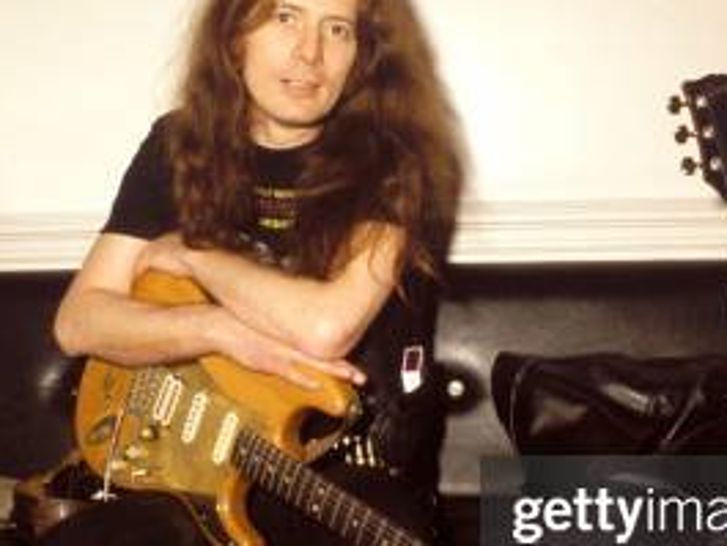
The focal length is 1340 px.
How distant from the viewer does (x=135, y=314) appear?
6.88 feet

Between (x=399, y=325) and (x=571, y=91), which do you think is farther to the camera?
(x=571, y=91)

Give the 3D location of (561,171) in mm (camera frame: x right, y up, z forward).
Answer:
(401, 205, 2755)

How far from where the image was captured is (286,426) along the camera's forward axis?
1.95 meters

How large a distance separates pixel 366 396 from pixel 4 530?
0.69 m

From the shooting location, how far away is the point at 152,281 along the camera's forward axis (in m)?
2.21

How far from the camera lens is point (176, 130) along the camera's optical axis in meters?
2.33

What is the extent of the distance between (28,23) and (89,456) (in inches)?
42.0

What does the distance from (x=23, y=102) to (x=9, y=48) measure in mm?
115

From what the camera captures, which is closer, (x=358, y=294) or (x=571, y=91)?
(x=358, y=294)

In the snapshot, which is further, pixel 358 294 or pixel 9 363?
pixel 9 363

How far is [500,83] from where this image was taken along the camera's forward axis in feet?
8.99

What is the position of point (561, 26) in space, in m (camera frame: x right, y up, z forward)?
(0.39, 0.49, 2.73)

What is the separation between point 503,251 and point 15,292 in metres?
0.98

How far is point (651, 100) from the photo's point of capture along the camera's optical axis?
2721 millimetres

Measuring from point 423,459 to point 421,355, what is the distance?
0.71ft

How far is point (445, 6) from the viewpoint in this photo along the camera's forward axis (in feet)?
8.95

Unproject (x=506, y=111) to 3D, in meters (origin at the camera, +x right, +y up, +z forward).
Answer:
(0.29, 0.33, 2.75)

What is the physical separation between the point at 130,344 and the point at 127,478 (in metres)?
0.21

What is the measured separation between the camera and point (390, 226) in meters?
2.12

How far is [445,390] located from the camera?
2.44m
